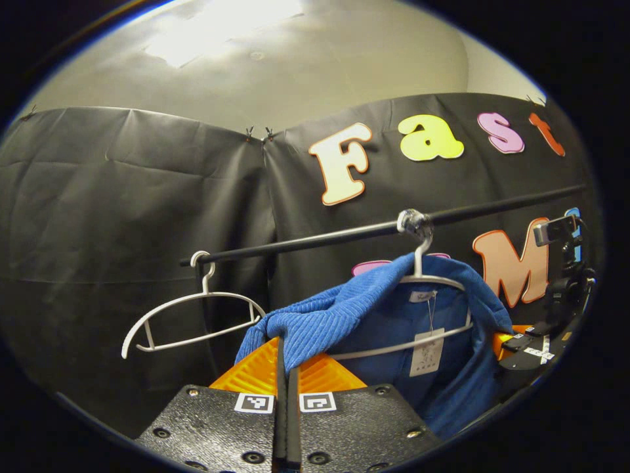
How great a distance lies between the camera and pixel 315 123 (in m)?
0.846

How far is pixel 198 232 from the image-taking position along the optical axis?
0.552 metres

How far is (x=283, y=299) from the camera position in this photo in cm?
76.2

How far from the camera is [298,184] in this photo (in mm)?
830

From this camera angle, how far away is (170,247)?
1.527ft

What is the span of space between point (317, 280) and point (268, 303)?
21.5 centimetres

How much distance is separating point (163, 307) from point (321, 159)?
756 millimetres

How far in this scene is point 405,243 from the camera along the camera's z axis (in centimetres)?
61.4

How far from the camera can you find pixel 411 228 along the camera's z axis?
0.236m

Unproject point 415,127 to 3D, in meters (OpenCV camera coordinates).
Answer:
(0.383, -0.446, 0.612)

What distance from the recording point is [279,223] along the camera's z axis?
841mm

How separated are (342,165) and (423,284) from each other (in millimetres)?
620

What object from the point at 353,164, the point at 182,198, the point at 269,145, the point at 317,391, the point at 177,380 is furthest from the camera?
the point at 269,145

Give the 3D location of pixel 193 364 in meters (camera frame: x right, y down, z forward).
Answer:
(-0.321, 0.407, 0.403)

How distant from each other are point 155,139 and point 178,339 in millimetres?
719

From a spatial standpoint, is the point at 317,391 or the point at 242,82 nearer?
the point at 317,391

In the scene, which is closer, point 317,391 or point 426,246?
point 317,391

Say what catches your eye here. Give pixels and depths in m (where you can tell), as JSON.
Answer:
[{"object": "black rail", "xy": [327, 238], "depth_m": 0.272}, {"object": "white hanger", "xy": [422, 278]}, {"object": "blue ribbed knit garment", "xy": [393, 315]}]
